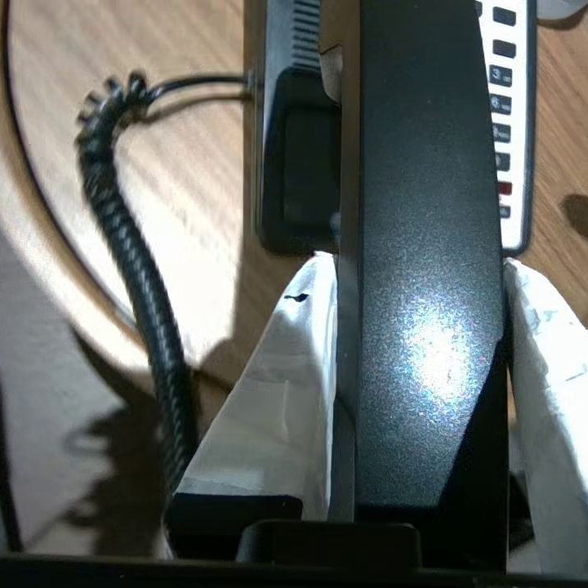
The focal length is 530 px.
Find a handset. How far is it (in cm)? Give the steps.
Pixel: (420, 205)
Endpoints: (337, 286), (501, 283)
Size in pixels = √((501 − 337)² + (286 − 283)²) = 164 px
Real size ≈ 3.7 cm
Depth = focal length × real size ÷ size in pixels = 530 × 3.7 ÷ 164 = 12.0 cm
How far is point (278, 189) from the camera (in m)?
0.23
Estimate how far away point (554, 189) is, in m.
0.35
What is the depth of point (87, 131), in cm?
22.7
